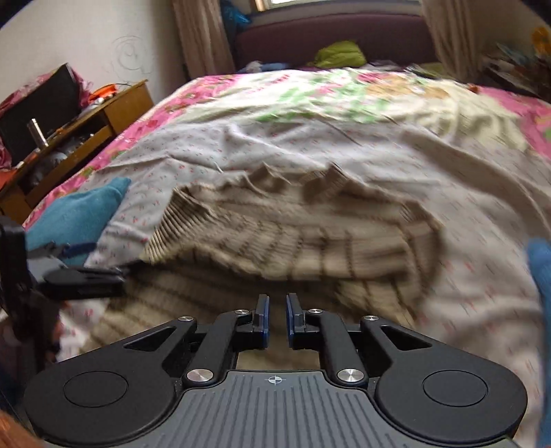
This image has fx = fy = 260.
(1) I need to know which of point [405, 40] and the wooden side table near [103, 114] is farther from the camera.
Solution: Point [405, 40] is further away.
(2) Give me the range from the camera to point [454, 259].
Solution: 237 millimeters or so.
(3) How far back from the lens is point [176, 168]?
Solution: 486 millimeters, roughly.
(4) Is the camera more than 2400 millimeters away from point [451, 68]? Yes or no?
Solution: No
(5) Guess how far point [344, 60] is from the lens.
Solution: Maybe 1391 millimeters.
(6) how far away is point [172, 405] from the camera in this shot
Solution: 45 millimeters, roughly.
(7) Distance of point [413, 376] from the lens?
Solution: It's about 51 millimeters away.
